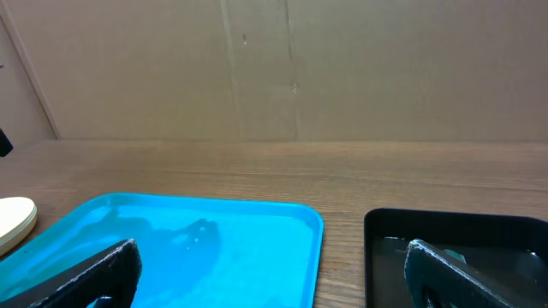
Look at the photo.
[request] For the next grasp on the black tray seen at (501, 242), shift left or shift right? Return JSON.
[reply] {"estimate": "right"}
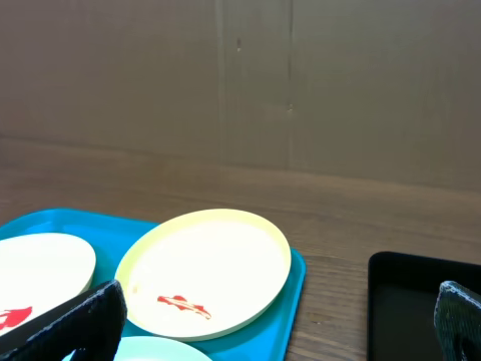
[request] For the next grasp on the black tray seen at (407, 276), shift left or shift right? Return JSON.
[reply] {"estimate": "right"}
